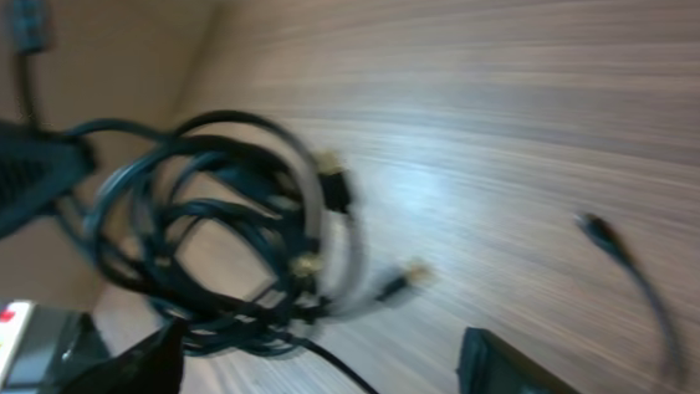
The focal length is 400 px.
Query: From where the camera stands, is the spot at pixel (364, 221) or the spot at pixel (520, 384) closer?
Result: The spot at pixel (520, 384) is closer to the camera.
Query: From where the camera stands, is the spot at pixel (417, 353) or the spot at pixel (62, 16) closer?
Result: The spot at pixel (417, 353) is closer to the camera.
Query: From where the camera stands, is the spot at pixel (556, 167) or the spot at pixel (328, 111) closer?
Result: The spot at pixel (556, 167) is closer to the camera.
Query: Estimate how far from the lens the spot at pixel (8, 126) is. Measure in cm.
Result: About 17.5 cm from the camera.
Query: Measure the spot at pixel (62, 16) to the spot at pixel (417, 353), straight line. Measure in cm.
Result: Close to 86.9 cm.
Query: Measure the straight-line distance from the spot at pixel (8, 126) to the spot at pixel (520, 384). Measure in cm.
Result: It comes to 22.3 cm.
Query: If you measured straight from the spot at pixel (556, 167) to the spot at pixel (328, 111) with a ruler, what would you get? Measure in cm.
Result: ~30.6 cm
